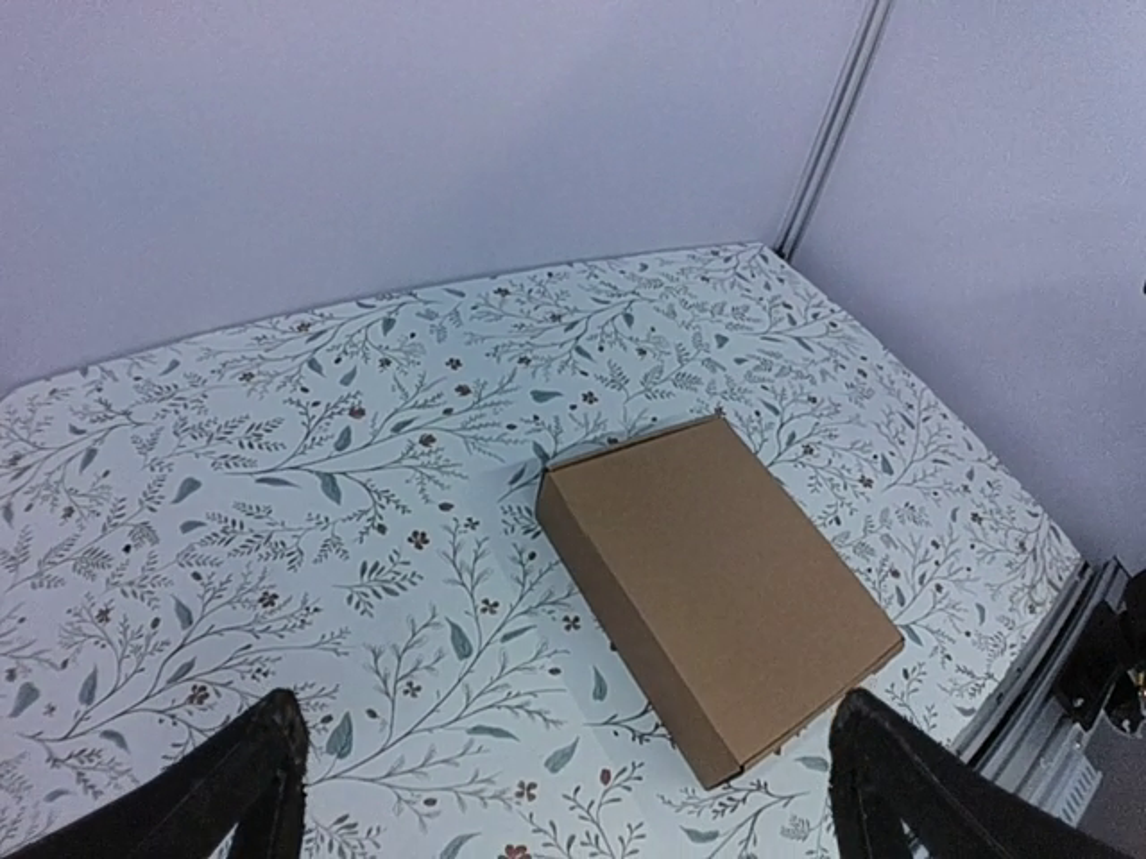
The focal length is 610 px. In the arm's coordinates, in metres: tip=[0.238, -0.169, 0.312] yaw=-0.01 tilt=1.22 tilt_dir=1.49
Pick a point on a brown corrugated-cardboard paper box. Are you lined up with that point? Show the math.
Brown corrugated-cardboard paper box: pixel (738, 618)
Where the gripper would land if it went straight down: (468, 853)
Gap right in the picture ≈ 0.169 m
Gap up in the picture ≈ 0.154 m
Picture right, in the arm's axes = (cos(yaw), sin(yaw)) = (cos(-0.01), sin(-0.01)) = (1.000, -0.010)
Picture up, in the arm's axes = (-sin(yaw), cos(yaw)) = (0.010, 1.000)
Move = gap right × picture right + gap up × picture up = 0.169 × (1.000, -0.010) + 0.154 × (0.010, 1.000) = (0.171, 0.152) m
New position = tip + move = (0.238, -0.169) + (0.171, 0.152) = (0.409, -0.017) m
Distance to move = √(0.171² + 0.152²) = 0.229 m
Lined up (within 0.02 m)? 0.229 ≥ 0.02, so no
